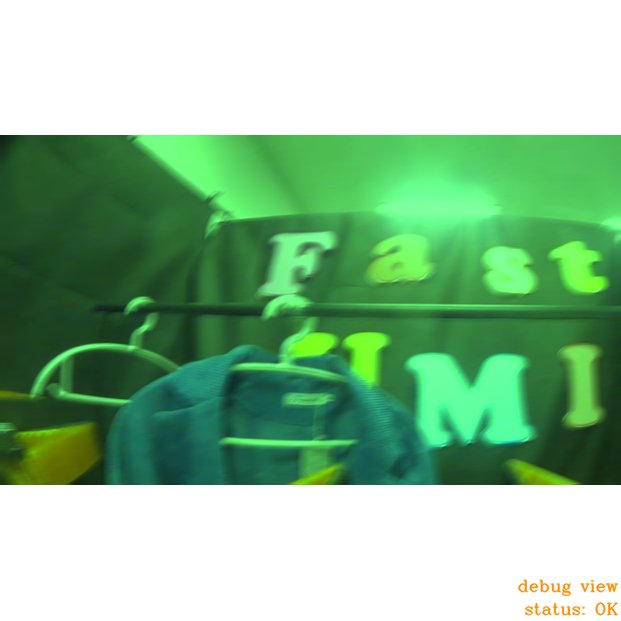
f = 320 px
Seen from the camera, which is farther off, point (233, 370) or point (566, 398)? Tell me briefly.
Farther: point (566, 398)
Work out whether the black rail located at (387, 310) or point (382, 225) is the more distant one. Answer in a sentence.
That would be point (382, 225).
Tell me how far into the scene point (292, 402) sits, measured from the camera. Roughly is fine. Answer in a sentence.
I'd say 37 cm.
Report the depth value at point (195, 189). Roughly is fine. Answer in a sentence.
It's 133 cm away.
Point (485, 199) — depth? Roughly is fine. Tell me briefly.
Depth: 230 cm.
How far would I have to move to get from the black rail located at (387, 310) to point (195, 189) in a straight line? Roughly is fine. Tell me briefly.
Roughly 136 cm in a straight line.
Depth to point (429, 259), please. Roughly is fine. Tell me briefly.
Looks like 104 cm.
